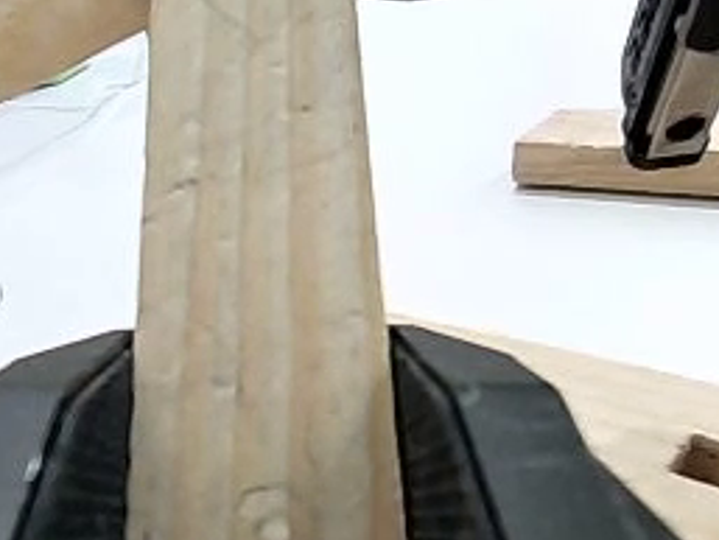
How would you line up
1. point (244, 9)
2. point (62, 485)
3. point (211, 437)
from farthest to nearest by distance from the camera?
1. point (244, 9)
2. point (211, 437)
3. point (62, 485)

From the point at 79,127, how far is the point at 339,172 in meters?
0.541

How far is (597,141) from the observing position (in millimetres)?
339

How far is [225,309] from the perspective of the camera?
0.096 metres

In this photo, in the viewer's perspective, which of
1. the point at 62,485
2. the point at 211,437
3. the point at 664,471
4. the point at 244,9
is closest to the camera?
the point at 62,485

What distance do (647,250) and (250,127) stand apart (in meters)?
0.223

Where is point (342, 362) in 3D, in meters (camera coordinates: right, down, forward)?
(-0.002, 0.010, 0.094)

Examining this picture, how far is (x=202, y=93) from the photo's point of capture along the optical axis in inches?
4.43

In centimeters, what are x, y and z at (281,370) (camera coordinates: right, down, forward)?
(-0.9, 1.1, 9.3)

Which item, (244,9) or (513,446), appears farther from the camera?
(244,9)

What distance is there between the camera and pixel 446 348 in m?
0.089

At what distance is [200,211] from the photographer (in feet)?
0.339

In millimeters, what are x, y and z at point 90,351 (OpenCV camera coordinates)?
(-28, 9, 85)

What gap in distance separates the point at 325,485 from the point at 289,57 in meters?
0.059

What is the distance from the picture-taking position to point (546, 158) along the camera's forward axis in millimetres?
352

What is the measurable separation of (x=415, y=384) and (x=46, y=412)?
1.41 inches

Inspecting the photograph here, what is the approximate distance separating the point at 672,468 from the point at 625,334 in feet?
0.289

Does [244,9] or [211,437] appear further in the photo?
[244,9]

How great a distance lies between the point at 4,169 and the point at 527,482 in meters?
0.559

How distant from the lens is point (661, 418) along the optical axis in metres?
0.194

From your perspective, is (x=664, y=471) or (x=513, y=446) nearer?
(x=513, y=446)

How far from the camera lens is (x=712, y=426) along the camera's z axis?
18.9 centimetres

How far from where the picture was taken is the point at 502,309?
11.40 inches
